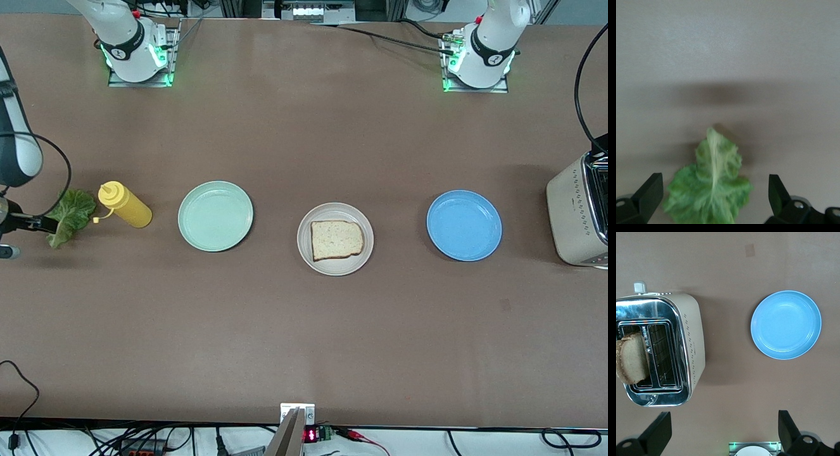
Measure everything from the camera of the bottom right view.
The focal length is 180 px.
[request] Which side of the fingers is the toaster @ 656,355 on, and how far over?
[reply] Left: 16.4 centimetres
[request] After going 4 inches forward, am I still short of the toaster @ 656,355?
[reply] Yep
